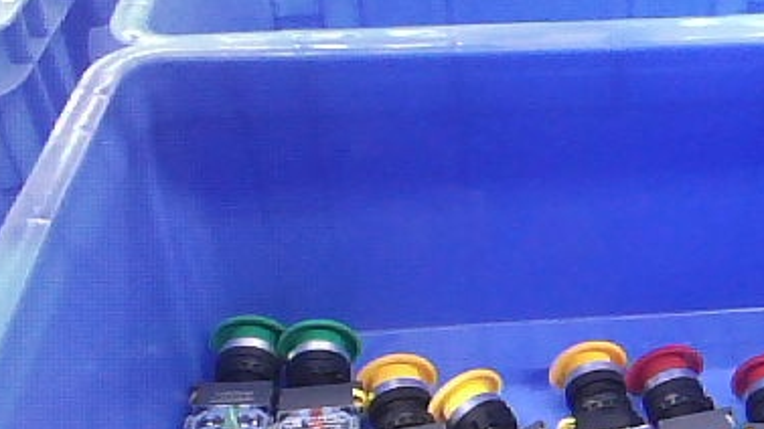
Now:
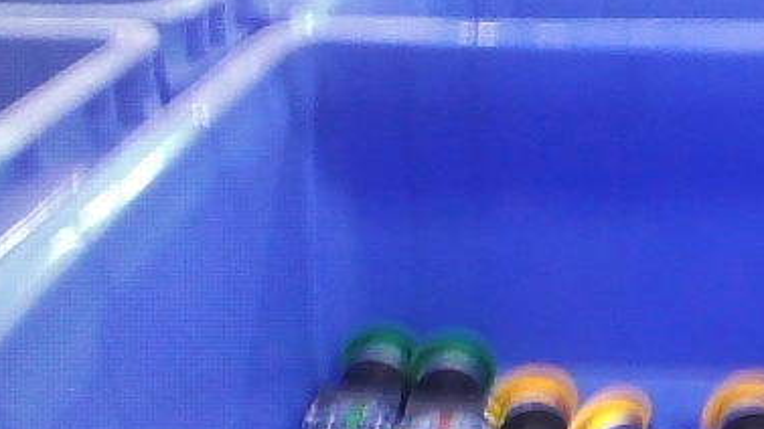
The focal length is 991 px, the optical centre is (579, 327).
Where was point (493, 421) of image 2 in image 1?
[362, 400]
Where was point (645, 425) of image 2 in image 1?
[499, 391]
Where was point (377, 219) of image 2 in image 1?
[231, 216]
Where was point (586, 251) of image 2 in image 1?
[435, 229]
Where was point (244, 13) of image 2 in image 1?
out of view
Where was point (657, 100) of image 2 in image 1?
[488, 96]
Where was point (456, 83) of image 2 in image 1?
[293, 91]
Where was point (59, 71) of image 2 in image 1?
out of view
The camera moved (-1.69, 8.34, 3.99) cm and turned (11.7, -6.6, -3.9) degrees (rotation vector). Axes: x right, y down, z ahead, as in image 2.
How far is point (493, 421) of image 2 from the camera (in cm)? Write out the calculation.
Match in image 1: (362, 400)
Lens distortion: small
With the camera's turn undone = (362, 400) rotated by (-11.7, 6.6, 3.9) degrees = (463, 595)
Shift in y = 595 − 421 = 174 px
Pixels from centre = 595 − 327 = 268 px
Depth = (focal length × move down − pixels from centre × move ahead) / shift = (991 × 8.34 − 268 × 3.99) / 174 = (8264.94 − 1069.32) / 174 = 7195.62 / 174 = 41.4 cm
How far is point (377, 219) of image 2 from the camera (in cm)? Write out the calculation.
Match in image 1: (231, 216)
Lens distortion: small
With the camera's turn undone = (231, 216) rotated by (-11.7, 6.6, 3.9) degrees = (357, 401)
Shift in y = 401 − 219 = 182 px
Pixels from centre = 401 − 327 = 74 px
Depth = (focal length × move down − pixels from centre × move ahead) / shift = (991 × 8.34 − 74 × 3.99) / 182 = (8264.94 − 295.26) / 182 = 7969.68 / 182 = 43.8 cm
